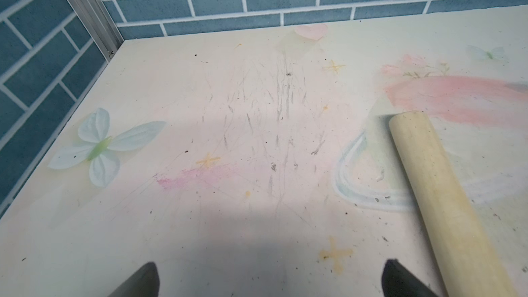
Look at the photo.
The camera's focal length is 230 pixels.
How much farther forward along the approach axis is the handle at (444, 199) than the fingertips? Roughly 0.061 m.
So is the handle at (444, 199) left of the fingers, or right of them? From what I can see, right.
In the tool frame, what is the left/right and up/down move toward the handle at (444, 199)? It's 0.123 m to the right and 0.021 m down.
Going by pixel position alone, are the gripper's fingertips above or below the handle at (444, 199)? In the frame, the gripper's fingertips are below the handle at (444, 199).
